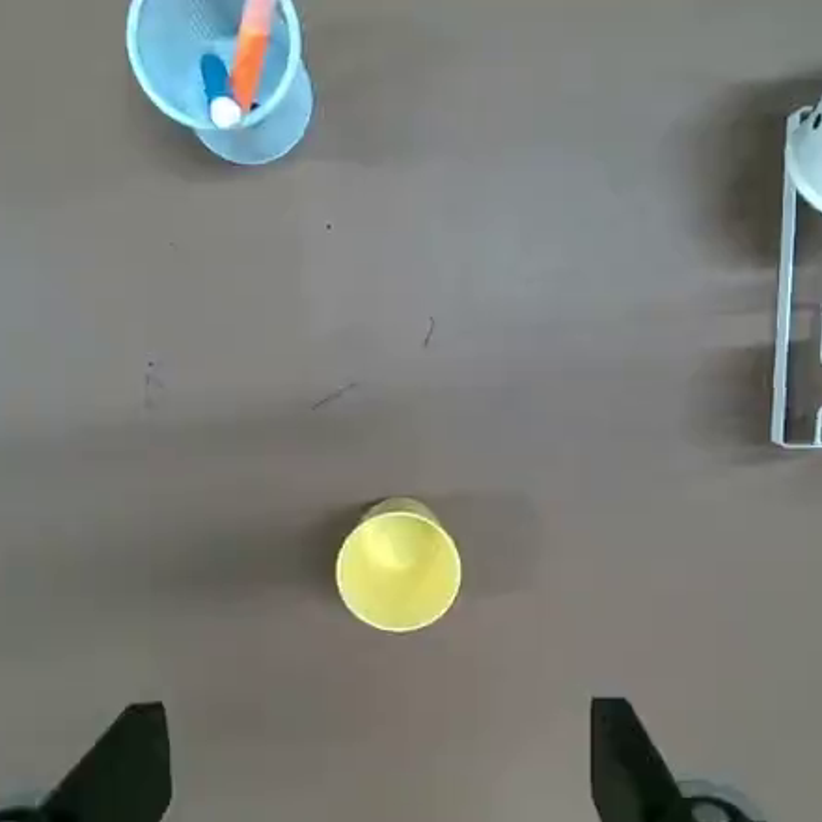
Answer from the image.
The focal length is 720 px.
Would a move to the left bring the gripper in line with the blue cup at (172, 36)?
Yes

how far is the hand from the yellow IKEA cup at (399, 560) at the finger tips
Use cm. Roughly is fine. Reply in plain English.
Distance from the claw tips to the yellow IKEA cup at (399, 560) is estimated at 32 cm.

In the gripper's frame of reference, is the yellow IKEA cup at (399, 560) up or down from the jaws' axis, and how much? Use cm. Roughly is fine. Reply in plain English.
The up/down offset of the yellow IKEA cup at (399, 560) from the tool axis, in the gripper's own frame, is 5 cm down.

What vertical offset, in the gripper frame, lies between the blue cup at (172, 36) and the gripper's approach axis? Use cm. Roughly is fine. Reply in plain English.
In the wrist view, the vertical jog that puts the tool tip in line with the blue cup at (172, 36) is 26 cm up.

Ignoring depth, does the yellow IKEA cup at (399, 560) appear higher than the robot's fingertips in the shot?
Yes.

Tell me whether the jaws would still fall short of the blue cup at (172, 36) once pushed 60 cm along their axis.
No

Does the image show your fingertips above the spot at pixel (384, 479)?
No.

